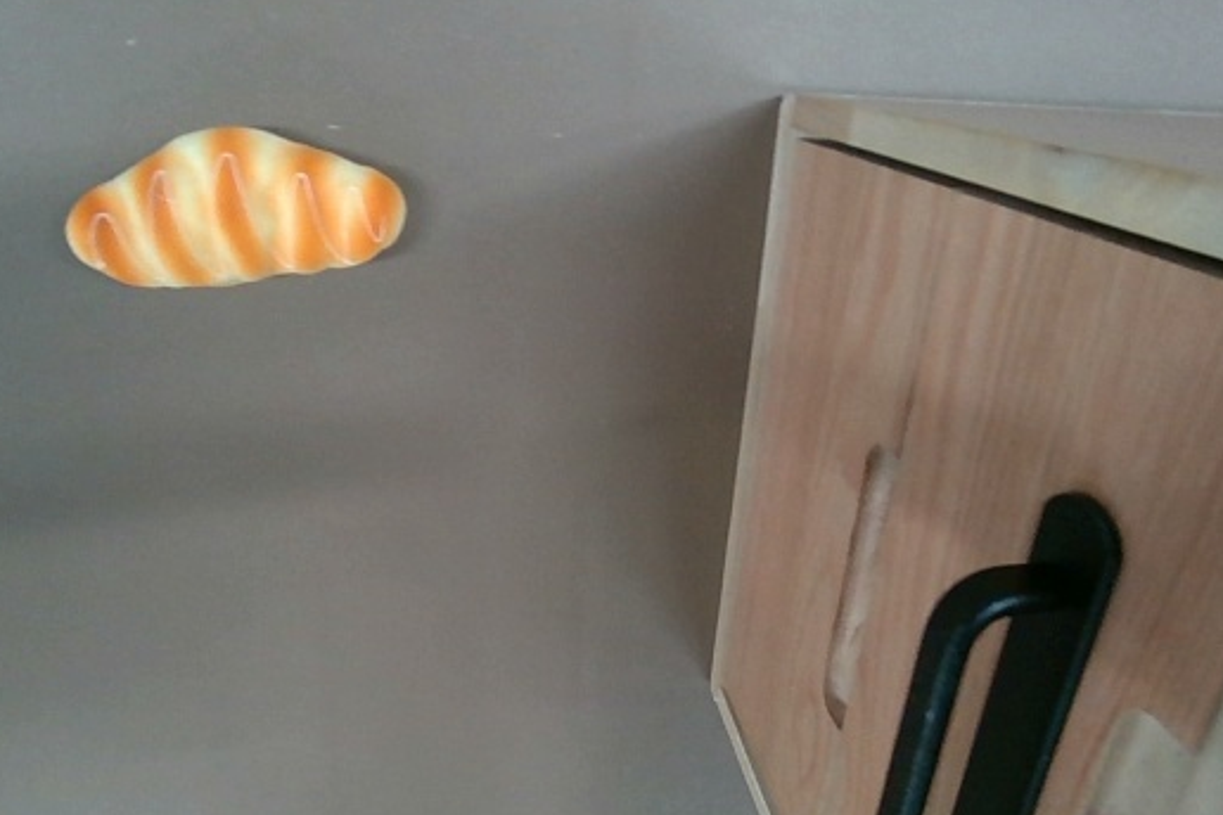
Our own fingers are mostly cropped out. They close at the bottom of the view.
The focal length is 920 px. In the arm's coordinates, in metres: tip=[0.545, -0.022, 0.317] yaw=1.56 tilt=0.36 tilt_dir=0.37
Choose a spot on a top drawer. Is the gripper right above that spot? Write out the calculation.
Top drawer: pixel (1015, 524)
Spot straight below the gripper: (474, 307)
Error right in the image ~ 0.143 m
Error up in the image ~ -0.003 m
Image right, in the arm's axes = (cos(yaw), sin(yaw)) = (cos(1.56), sin(1.56)) = (0.011, 1.000)
Image up, in the arm's axes = (-sin(yaw), cos(yaw)) = (-1.000, 0.011)
Move = error right * image right + error up * image up = 0.143 * (0.011, 1.000) + (-0.003) * (-1.000, 0.011) = (0.005, 0.143) m
New position = tip + move = (0.545, -0.022) + (0.005, 0.143) = (0.550, 0.121) m
Length of the move = sqrt(0.005**2 + 0.143**2) = 0.143 m
Lined up (within 0.02 m)? 0.143 >= 0.02, so no
